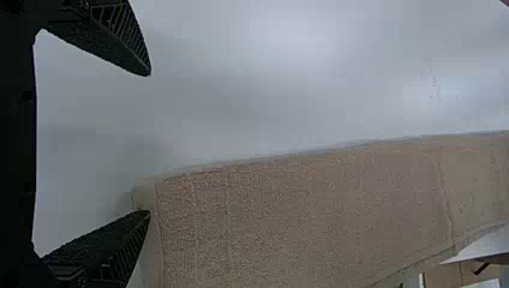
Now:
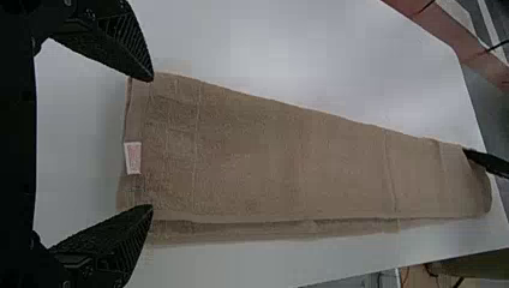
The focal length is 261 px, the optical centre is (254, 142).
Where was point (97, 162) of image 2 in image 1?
[117, 146]
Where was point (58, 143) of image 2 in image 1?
[72, 124]
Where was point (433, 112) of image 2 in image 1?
[488, 89]
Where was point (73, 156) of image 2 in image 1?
[90, 139]
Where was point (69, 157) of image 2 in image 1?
[85, 141]
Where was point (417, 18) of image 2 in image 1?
out of view
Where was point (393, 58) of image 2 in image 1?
[446, 25]
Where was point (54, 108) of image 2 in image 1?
[66, 82]
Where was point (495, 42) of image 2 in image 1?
out of view
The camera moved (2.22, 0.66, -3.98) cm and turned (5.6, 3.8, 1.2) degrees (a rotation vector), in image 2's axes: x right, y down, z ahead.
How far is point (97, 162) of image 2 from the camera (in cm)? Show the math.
Same point in image 1: (117, 146)
Lens distortion: small
With the camera's turn undone = (117, 146) rotated by (-5.6, -3.8, -1.2) degrees = (93, 175)
Shift in y = 175 − 162 = 13 px
Pixels from centre = 175 − 142 = 33 px
Depth = (focal length × move down − pixels from centre × move ahead) ÷ shift = (261 × 0.66 − 33 × (-3.98)) ÷ 13 = (172.26 − (-131.34)) ÷ 13 = 303.6 ÷ 13 = 23.4 cm
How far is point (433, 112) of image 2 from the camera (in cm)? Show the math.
Same point in image 1: (488, 89)
Lens distortion: small
With the camera's turn undone = (488, 89) rotated by (-5.6, -3.8, -1.2) degrees = (455, 113)
Shift in x = 455 − 433 = 22 px
Pixels from centre = 455 − 254 = 201 px
Depth = (focal length × move right − pixels from centre × move ahead) ÷ shift = (261 × 2.22 − 201 × (-3.98)) ÷ 22 = (579.42 − (-799.98)) ÷ 22 = 1379.4 ÷ 22 = 62.7 cm
